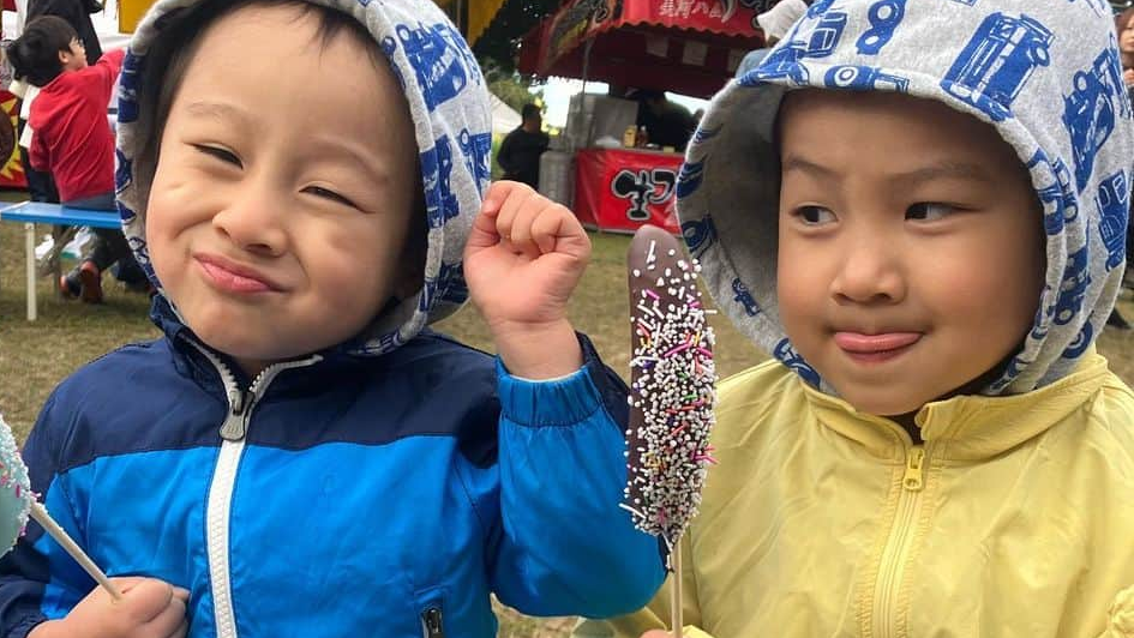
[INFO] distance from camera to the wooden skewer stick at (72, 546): 80 cm
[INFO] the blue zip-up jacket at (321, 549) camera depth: 88 cm
